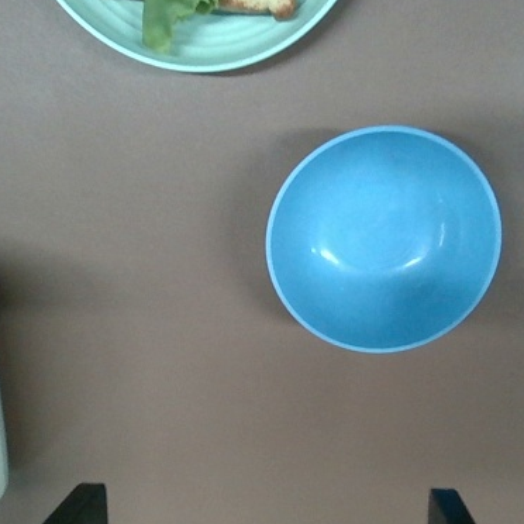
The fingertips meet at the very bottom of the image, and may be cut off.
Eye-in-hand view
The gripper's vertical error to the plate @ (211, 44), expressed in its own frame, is 20.5 centimeters up.
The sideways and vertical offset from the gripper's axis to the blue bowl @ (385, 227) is 6.4 centimeters right and 10.0 centimeters up.
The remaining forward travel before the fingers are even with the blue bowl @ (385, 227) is 20.6 centimeters.
